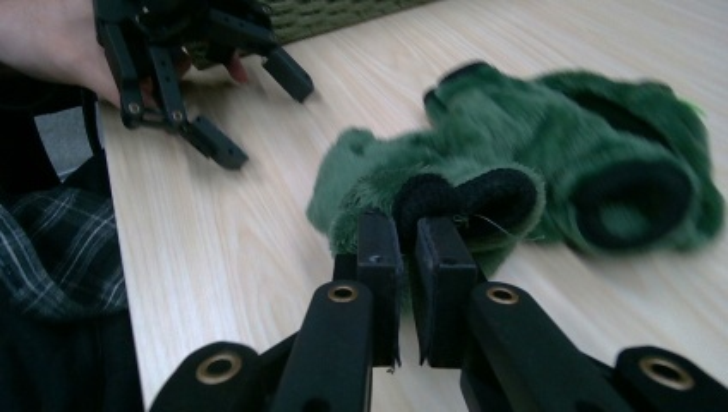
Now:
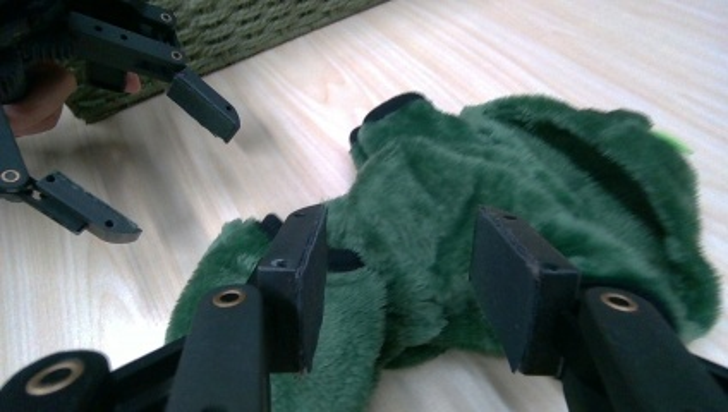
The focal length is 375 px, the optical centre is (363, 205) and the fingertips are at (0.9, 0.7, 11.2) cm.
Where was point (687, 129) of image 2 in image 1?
[697, 104]
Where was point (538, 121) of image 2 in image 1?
[578, 89]
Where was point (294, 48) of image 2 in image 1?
[368, 28]
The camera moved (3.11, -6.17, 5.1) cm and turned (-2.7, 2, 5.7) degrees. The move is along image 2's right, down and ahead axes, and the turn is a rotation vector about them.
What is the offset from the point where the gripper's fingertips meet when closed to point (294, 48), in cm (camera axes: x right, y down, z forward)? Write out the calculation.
In image 1: (368, 28)
Lens distortion: small
With the camera's turn undone = (368, 28) rotated by (2.7, -2, -5.7) degrees = (336, 7)
Shift in x = 336 - 294 = 42 px
Pixels from centre = 336 - 363 = -27 px
Depth = (focal length * move right - pixels from centre * move ahead) / shift = (375 * 3.11 - (-27) * 5.1) / 42 = (1166.25 - (-137.7)) / 42 = 1303.95 / 42 = 31.0 cm
Right of the camera = (x - centre x) * depth / focal length = (294 - 363) * 31.0 / 375 = -5.7 cm
Down from the camera = (y - centre y) * depth / focal length = (48 - 205) * 31.0 / 375 = -13.0 cm
From the fingertips = (right, down, depth) - fingertips = (-5.7, -13.0, 31.0) - (0.9, 0.7, 11.2) = (-6.6, -13.7, 19.8) cm
Between the fingers? no
